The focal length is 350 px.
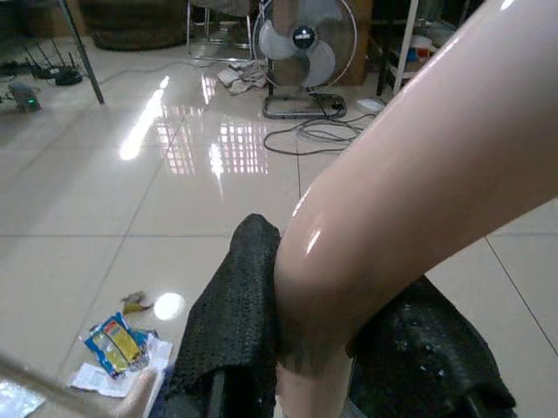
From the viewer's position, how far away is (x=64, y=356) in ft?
2.449

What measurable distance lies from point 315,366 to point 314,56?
1.495m

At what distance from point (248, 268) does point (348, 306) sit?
0.019 m

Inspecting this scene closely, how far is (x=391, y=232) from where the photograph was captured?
2.22 inches

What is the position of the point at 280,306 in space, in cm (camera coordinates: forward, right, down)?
(6.7, 0.0, 1.9)

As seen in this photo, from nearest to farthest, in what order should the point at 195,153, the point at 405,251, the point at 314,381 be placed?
the point at 405,251, the point at 314,381, the point at 195,153

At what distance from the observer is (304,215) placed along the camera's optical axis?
65mm

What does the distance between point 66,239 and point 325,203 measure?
112.9cm

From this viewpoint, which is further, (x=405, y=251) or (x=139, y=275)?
(x=139, y=275)

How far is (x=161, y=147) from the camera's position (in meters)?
1.380

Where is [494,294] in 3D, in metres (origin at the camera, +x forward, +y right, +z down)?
(0.847, 0.515, 0.210)

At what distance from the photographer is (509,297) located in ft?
2.758

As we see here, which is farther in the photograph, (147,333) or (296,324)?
(147,333)

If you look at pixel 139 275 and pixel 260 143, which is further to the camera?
pixel 260 143

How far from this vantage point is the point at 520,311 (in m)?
0.814

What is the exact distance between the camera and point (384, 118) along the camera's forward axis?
61mm

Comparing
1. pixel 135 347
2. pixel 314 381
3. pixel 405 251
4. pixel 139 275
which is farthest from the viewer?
pixel 139 275

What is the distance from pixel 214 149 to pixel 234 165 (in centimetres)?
14.6

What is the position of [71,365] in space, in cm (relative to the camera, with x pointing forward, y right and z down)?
(73.3, -43.0, 32.7)

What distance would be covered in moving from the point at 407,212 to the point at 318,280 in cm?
1.9

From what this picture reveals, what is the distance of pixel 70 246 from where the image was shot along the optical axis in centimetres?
98.4

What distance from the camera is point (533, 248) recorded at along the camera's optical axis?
0.949m

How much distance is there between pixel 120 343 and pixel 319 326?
0.811m
